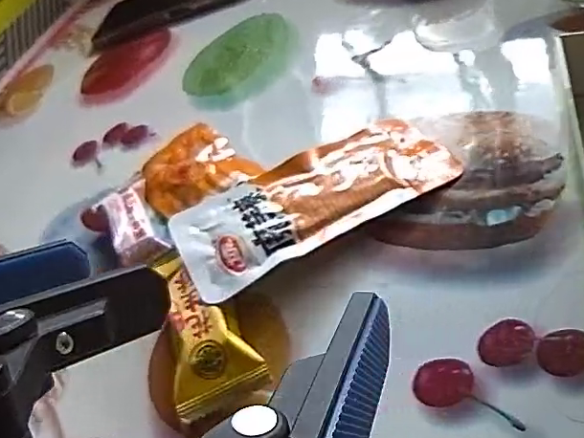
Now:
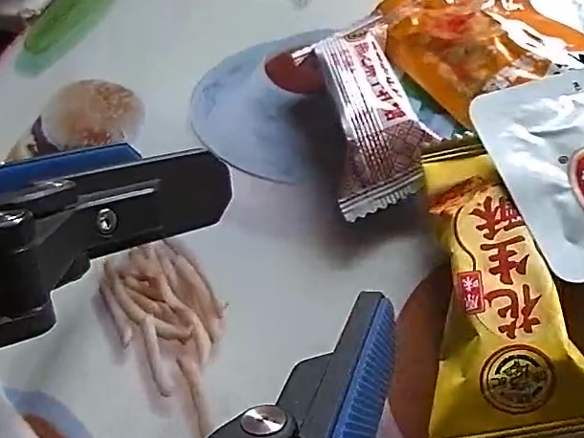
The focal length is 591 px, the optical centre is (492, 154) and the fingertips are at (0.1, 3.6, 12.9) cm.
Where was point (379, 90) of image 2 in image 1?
[133, 221]
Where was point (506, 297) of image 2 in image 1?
[194, 319]
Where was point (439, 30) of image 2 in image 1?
[173, 177]
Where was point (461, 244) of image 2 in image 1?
[172, 298]
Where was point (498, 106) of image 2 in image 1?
[183, 218]
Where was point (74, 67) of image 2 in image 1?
out of view
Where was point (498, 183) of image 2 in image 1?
[181, 261]
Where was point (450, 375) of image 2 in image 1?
[179, 366]
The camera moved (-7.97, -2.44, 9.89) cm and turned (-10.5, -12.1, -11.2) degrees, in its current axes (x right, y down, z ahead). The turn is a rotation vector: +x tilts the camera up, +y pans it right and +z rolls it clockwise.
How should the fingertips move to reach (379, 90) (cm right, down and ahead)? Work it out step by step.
Same point in image 1: (133, 221)
Lens distortion: too large to triangulate
Depth by eye ≈ 16.3 cm
Right of the camera = (x - centre x) * depth / focal length = (379 - 492) * 16.3 / 591 = -3.1 cm
Down from the camera = (y - centre y) * depth / focal length = (90 - 154) * 16.3 / 591 = -1.8 cm
Offset = (right, down, depth) - fingertips = (-3.1, -1.8, 16.3) - (0.1, 3.6, 12.9) = (-3.2, -5.4, 3.4) cm
If I closed now, would that point be between the fingertips? no
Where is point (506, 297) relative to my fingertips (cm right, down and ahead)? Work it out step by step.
Same point in image 1: (194, 319)
Lens distortion: too large to triangulate
Depth by eye ≈ 11.7 cm
Right of the camera = (x - centre x) * depth / focal length = (506 - 492) * 11.7 / 591 = 0.3 cm
Down from the camera = (y - centre y) * depth / focal length = (297 - 154) * 11.7 / 591 = 2.8 cm
Offset = (right, down, depth) - fingertips = (0.3, 2.8, 11.7) - (0.1, 3.6, 12.9) = (0.2, -0.8, -1.2) cm
If I closed now, would that point be between the fingertips? maybe
